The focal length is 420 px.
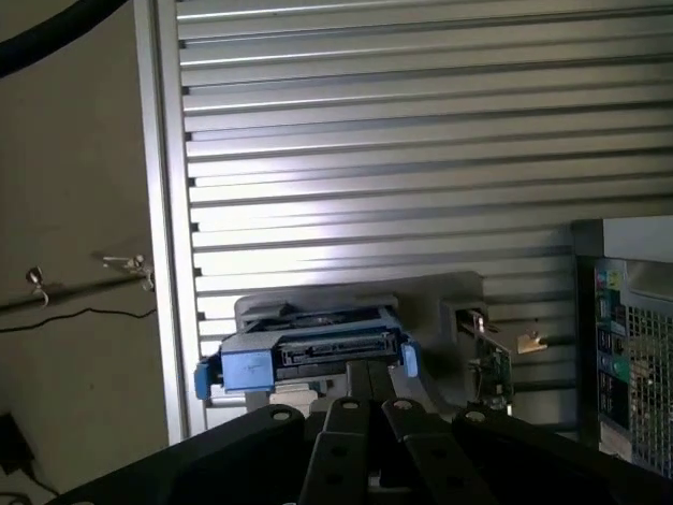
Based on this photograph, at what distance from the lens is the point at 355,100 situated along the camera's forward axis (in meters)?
0.363

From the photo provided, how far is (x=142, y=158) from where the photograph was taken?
1.235 m

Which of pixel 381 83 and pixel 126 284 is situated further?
pixel 126 284

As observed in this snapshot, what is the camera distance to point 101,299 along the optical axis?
124.5 cm

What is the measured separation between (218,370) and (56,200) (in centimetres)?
131.0

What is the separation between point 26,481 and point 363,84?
5.200 ft

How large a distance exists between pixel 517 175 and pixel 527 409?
0.206m

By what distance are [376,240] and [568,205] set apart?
168mm

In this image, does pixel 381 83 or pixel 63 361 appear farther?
pixel 63 361

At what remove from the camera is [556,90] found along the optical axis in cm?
35.8

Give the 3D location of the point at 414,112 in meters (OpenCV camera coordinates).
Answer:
(0.067, -0.120, 0.362)

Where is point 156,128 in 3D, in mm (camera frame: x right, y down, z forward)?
(-158, -109, 369)

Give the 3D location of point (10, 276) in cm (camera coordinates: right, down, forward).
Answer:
(-99.0, 7.3, 126.2)

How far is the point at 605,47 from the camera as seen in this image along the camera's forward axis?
35.5 cm

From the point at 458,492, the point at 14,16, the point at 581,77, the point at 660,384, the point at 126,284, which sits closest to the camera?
the point at 458,492

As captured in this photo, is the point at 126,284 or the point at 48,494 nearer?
the point at 126,284

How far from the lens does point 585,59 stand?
1.169 ft

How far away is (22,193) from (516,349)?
1.474 meters

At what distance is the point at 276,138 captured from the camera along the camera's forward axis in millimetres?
367

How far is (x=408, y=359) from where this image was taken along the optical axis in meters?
0.207

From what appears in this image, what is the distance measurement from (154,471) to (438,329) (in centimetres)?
30.9

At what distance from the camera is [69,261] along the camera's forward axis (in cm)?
125.0

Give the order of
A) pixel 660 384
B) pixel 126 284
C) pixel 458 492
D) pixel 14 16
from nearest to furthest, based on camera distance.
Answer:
pixel 458 492 → pixel 660 384 → pixel 126 284 → pixel 14 16
